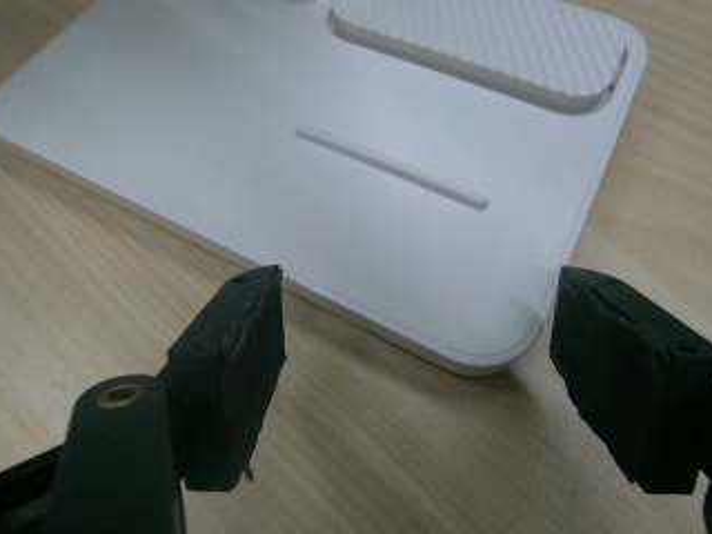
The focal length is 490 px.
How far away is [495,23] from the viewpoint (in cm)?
14.8

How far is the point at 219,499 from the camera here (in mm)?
106

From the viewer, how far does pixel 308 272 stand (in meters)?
0.119

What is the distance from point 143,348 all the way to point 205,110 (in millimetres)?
69

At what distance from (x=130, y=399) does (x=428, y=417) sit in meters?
0.069

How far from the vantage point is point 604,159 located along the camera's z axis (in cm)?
12.5

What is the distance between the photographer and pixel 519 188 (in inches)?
4.87

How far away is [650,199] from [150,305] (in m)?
0.141

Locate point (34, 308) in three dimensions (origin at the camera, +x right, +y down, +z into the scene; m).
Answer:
(-0.084, 0.011, 0.129)

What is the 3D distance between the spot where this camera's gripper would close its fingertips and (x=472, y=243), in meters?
0.021

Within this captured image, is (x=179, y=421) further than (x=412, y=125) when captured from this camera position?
No

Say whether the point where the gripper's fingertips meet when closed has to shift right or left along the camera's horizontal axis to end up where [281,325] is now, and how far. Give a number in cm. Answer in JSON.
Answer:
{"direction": "left", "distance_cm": 2.7}

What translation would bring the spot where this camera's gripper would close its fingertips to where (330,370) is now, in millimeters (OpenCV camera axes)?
(-19, 19, 5)

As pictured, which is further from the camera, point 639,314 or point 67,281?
point 67,281

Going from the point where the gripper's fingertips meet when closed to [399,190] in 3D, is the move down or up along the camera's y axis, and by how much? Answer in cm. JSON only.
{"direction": "up", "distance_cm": 2.7}

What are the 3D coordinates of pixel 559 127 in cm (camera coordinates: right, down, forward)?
(5.6, -3.8, 12.9)

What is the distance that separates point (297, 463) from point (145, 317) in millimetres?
54

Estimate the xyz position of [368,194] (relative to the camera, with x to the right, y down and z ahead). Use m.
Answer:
(0.003, -0.019, 0.127)

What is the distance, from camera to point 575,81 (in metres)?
0.135

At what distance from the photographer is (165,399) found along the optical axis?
0.205 feet

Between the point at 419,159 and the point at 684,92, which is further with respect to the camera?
the point at 684,92

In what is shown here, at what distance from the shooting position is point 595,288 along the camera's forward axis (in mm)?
81

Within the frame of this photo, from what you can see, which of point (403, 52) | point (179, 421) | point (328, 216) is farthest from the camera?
point (403, 52)

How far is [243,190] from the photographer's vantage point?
13.0 cm

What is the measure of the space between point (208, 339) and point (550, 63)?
12.5 centimetres

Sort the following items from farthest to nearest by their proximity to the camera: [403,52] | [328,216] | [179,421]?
[403,52], [328,216], [179,421]
